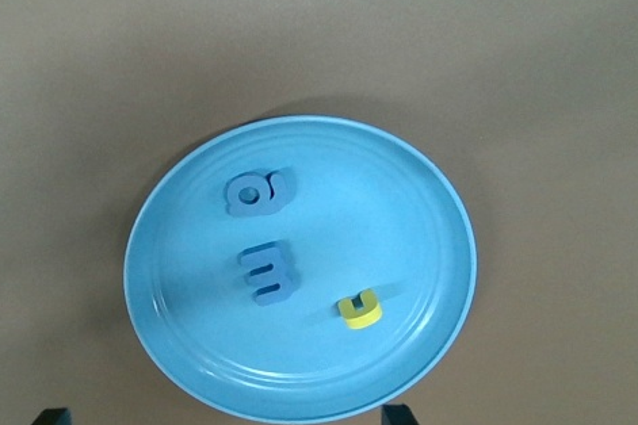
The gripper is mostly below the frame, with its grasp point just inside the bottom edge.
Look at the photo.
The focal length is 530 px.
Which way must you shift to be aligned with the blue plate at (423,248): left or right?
Right
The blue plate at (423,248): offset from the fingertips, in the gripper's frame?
Right by 10.6 cm, up by 2.8 cm and forward by 14.8 cm
